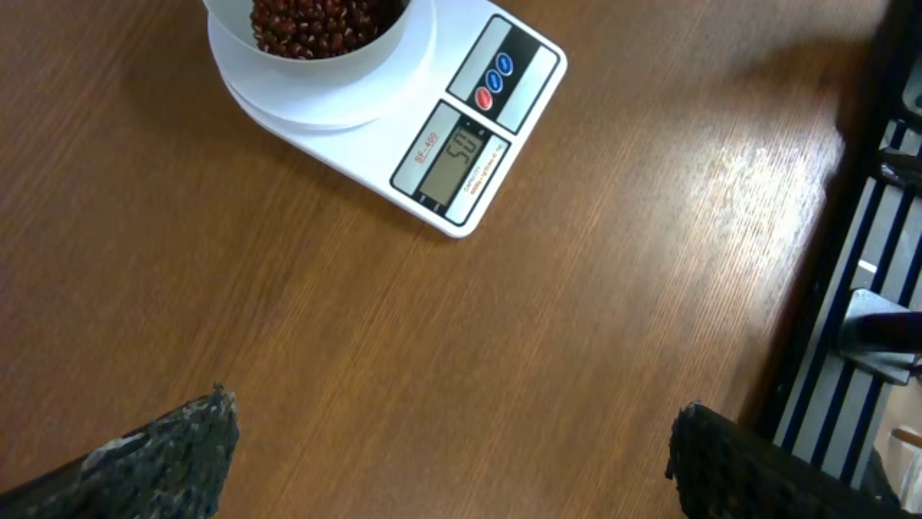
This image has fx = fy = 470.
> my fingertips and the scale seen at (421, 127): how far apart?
roughly 24.2cm
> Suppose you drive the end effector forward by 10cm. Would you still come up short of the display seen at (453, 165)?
Yes.
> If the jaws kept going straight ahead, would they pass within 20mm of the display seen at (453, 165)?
Yes.
